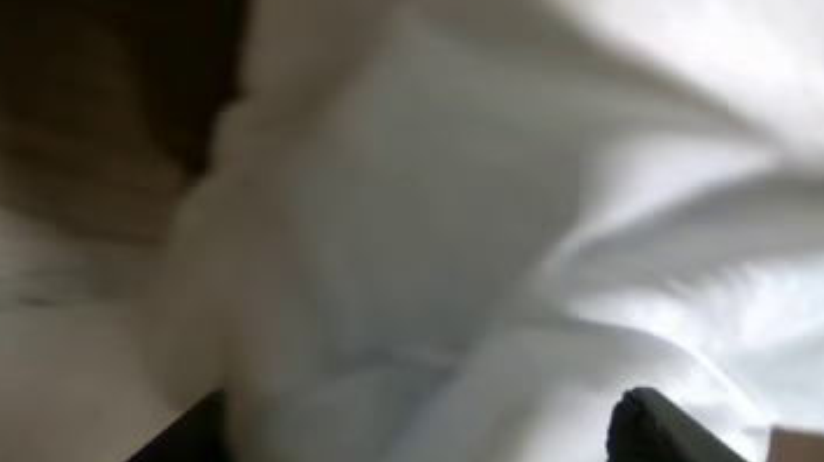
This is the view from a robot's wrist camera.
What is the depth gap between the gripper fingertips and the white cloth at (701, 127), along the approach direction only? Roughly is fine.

About 0.10 m.

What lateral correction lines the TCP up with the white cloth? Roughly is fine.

Right by 0.07 m.

